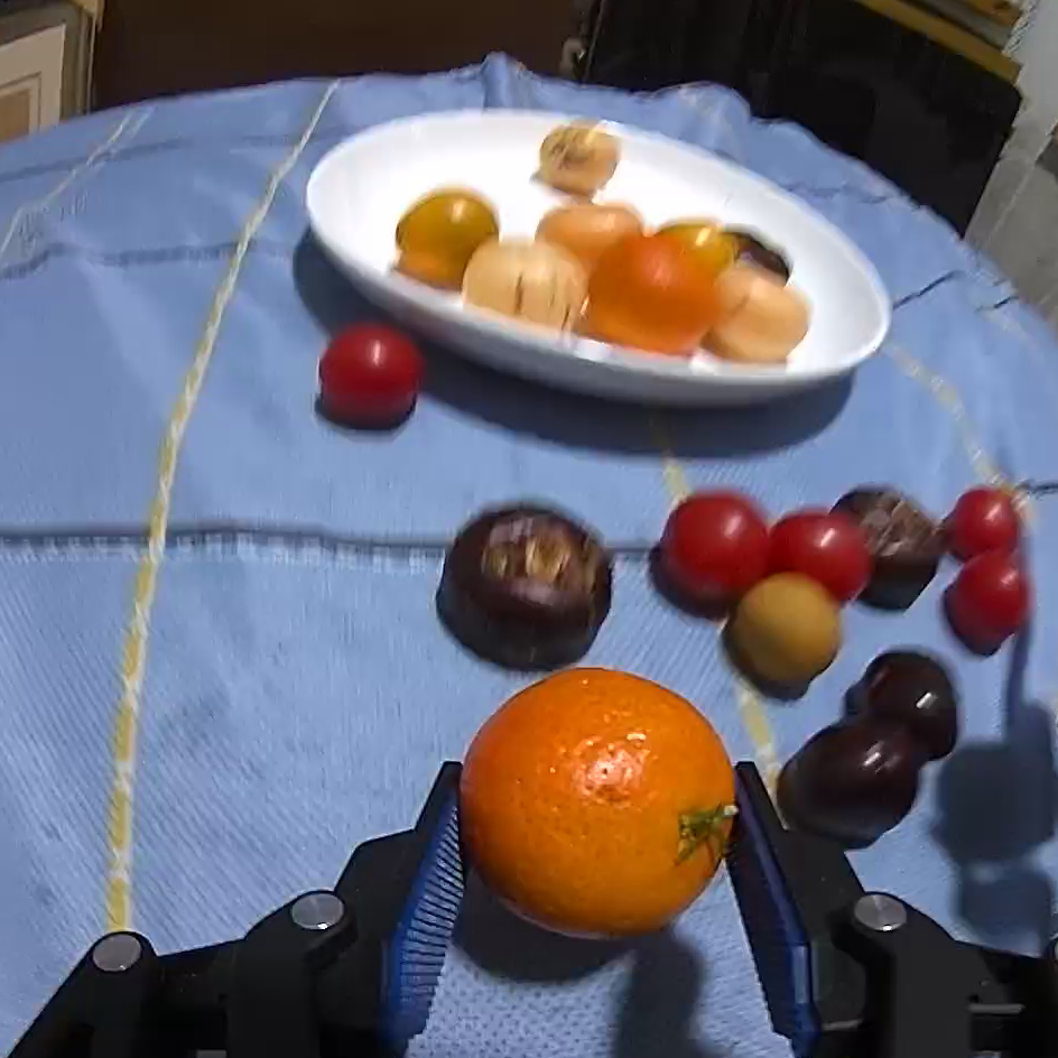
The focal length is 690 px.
quick one: does the white plate at x=360, y=189 move right or left to get to the pale round fruit at x=522, y=280? Answer: right
Horizontal direction for moving the white plate at x=360, y=189 to the orange at x=596, y=811? (left/right) Answer: right
Is the 8 cm opening of the gripper too small for the orange at x=596, y=811? Answer: Nope
In comparison to the orange at x=596, y=811, how is the white plate at x=360, y=189 placed relative to the camera: farther or closer? Answer: farther
If the robot picked up the orange at x=596, y=811 and carried it over to the pale round fruit at x=522, y=280, would it move up or down in the image? Answer: up
The orange at x=596, y=811 remains still. In the picture, must the white plate at x=360, y=189 travel down or up to get to it? Answer: down
